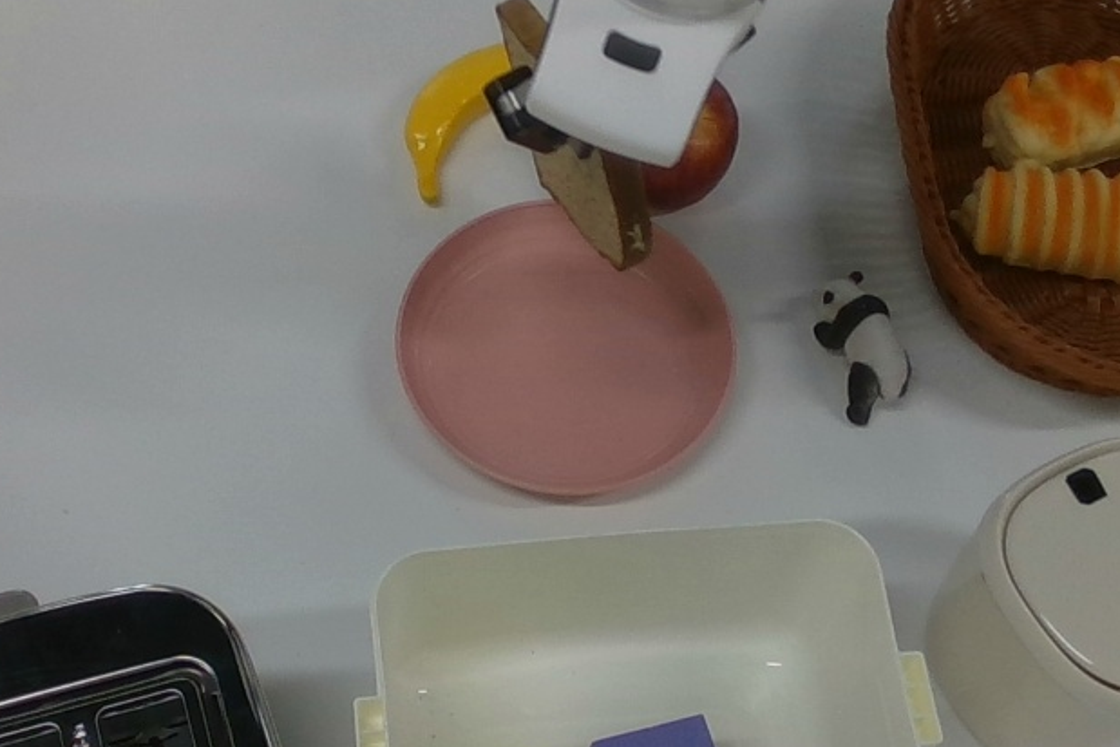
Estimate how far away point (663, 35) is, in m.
0.607
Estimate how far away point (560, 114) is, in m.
0.616
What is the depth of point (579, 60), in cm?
60.9
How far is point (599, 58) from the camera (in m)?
0.609
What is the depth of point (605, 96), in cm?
61.0
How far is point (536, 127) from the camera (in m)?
0.739
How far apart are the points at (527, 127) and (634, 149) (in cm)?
12.6
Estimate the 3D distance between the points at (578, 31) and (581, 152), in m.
0.206
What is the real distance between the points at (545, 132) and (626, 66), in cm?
14.3
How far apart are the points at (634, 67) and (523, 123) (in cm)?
12.5
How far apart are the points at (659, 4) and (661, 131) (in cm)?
4.6
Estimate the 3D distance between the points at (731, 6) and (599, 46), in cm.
5.1
